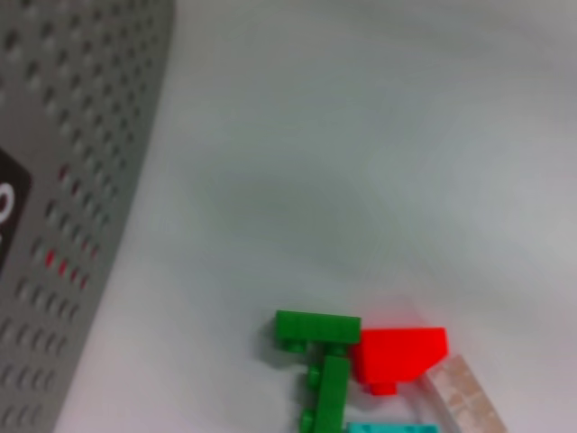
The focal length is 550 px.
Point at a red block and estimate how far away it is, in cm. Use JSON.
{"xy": [389, 356], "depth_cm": 20.0}
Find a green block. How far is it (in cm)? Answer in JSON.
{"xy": [299, 328], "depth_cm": 20.0}
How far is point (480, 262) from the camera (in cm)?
22.9
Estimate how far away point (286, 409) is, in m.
0.205
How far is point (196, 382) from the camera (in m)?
0.205
